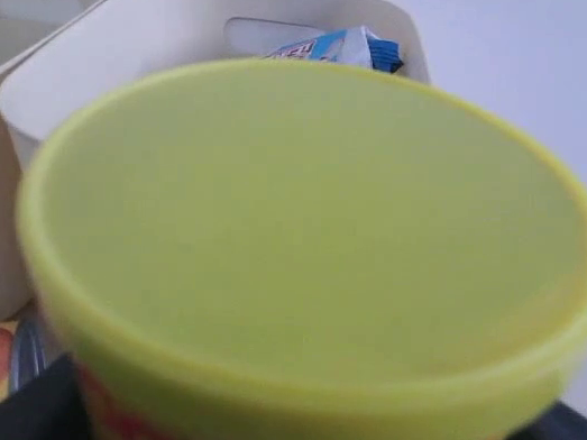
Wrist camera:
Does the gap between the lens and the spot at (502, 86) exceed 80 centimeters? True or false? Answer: false
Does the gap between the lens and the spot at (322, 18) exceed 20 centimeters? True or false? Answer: true
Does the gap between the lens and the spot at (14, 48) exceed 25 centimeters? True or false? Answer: true
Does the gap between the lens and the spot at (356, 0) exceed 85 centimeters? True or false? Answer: false
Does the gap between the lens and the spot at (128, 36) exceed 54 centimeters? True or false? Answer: false
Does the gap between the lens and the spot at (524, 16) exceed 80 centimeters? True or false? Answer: false
